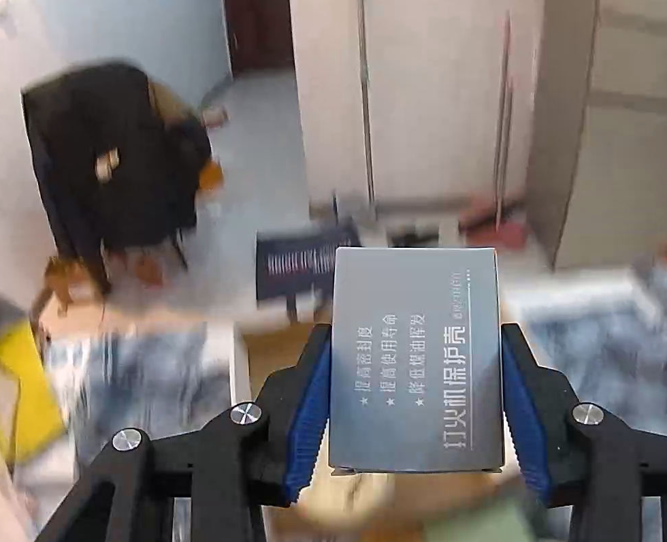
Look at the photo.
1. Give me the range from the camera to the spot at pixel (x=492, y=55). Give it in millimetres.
1320
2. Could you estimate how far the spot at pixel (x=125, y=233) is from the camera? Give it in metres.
1.315
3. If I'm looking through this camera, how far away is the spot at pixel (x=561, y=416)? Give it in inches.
2.9
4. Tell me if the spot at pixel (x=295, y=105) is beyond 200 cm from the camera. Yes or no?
yes
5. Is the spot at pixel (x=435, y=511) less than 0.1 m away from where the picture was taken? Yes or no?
no
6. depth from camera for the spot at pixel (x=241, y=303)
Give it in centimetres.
151.9
